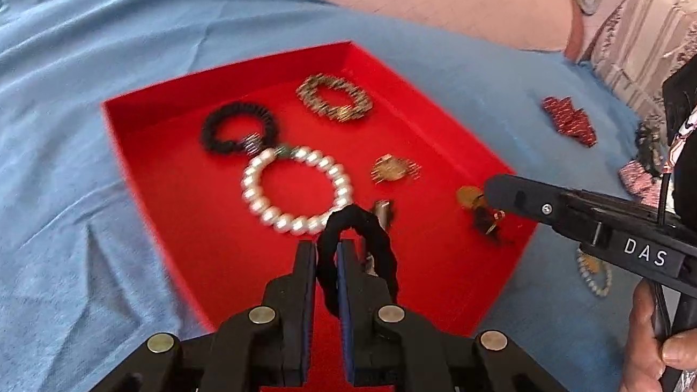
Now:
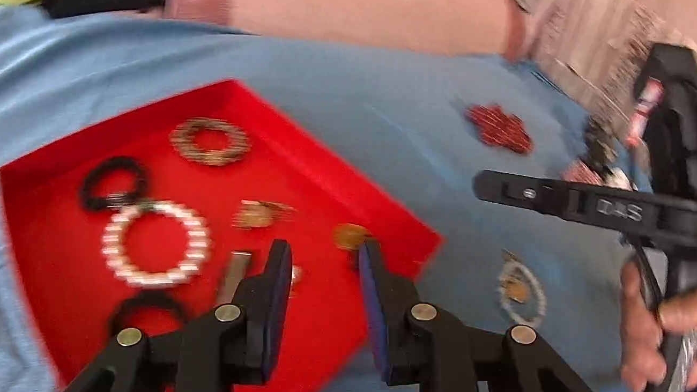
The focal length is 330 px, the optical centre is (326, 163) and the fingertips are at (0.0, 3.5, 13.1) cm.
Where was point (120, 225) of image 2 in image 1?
[256, 169]
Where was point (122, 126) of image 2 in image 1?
[241, 74]
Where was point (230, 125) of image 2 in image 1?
[351, 84]
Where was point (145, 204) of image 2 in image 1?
[280, 150]
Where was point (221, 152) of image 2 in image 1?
[347, 108]
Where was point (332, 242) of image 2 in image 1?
[457, 201]
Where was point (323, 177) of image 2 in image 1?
[440, 143]
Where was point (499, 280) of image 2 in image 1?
[578, 252]
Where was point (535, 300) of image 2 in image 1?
[604, 272]
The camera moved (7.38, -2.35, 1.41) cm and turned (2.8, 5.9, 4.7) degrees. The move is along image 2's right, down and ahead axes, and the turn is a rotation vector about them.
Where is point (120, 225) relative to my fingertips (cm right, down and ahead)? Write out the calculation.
Same point in image 1: (256, 169)
Lens distortion: too large to triangulate
Depth ≈ 18.6 cm
Right of the camera ≈ -13.7 cm
Down from the camera ≈ 4.1 cm
From the fingertips = (right, down, depth) - fingertips = (-13.7, 4.1, 18.6) - (0.0, 3.5, 13.1) = (-13.7, 0.6, 5.5) cm
If I closed now, would that point be between the fingertips? no
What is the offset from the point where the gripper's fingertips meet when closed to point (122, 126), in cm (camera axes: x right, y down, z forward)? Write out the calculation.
Same point in image 1: (241, 74)
Lens distortion: too large to triangulate
Depth ≈ 23.1 cm
Right of the camera ≈ -16.6 cm
Down from the camera ≈ -3.0 cm
From the fingertips = (right, down, depth) - fingertips = (-16.6, -3.0, 23.1) - (0.0, 3.5, 13.1) = (-16.6, -6.5, 10.0) cm
If I closed now, would that point be between the fingertips? no
